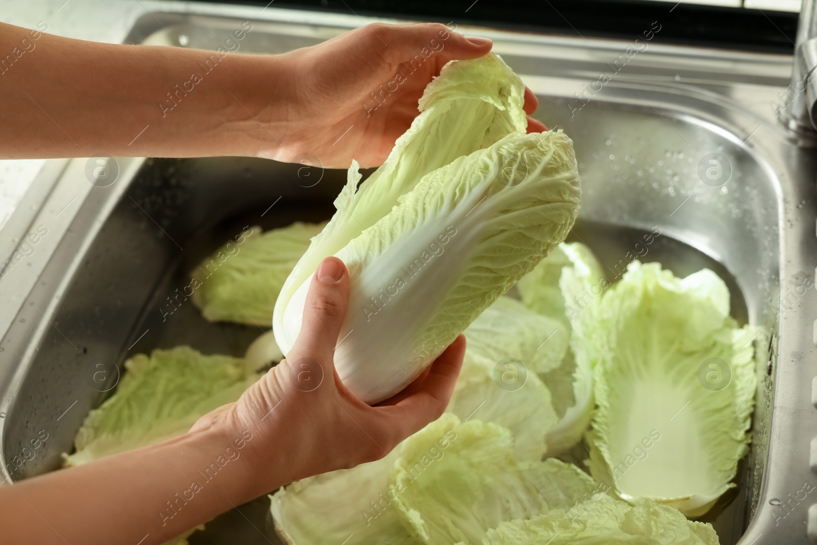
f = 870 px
how much further is point 617,126 than the chinese cabbage @ 439,229 from the cam
[A] 122 millimetres [B] 354 millimetres [C] 208 millimetres [D] 72 millimetres
-> C
what depth is point 764,61 at
[A] 426 millimetres [B] 669 millimetres [C] 272 millimetres [D] 1049 millimetres
-> B
dist point 404,157 to the chinese cabbage @ 439,229?
[A] 48 millimetres [B] 73 millimetres [C] 31 millimetres [D] 111 millimetres
-> B
Could you check if point 718,210 is closer to the camera than 1000 millimetres?
[A] Yes [B] No
-> A
